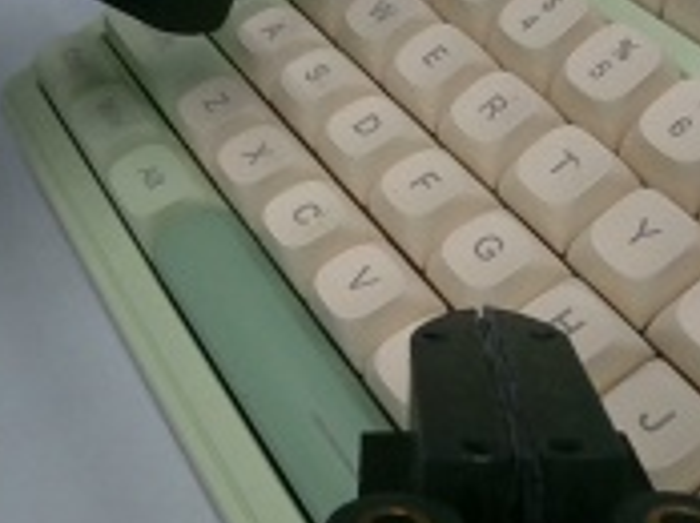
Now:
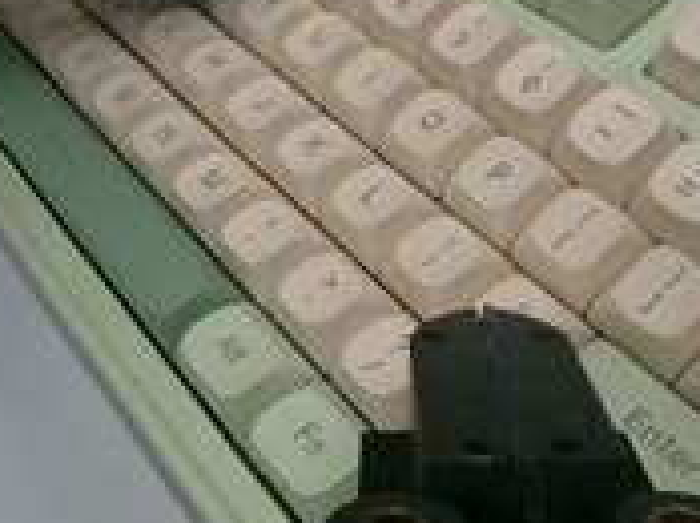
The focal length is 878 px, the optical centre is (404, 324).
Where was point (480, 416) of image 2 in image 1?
on the gripper
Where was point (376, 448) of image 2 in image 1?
on the gripper
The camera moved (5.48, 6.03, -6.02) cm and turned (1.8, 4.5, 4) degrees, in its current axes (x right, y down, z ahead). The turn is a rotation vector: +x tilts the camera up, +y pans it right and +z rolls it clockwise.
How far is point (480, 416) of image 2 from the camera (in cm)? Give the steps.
Same point in image 1: it moves with the camera, so can't triangulate
Estimated depth ≈ 8.0 cm
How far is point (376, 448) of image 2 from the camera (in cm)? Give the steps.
Same point in image 1: it moves with the camera, so can't triangulate
Estimated depth ≈ 8.4 cm
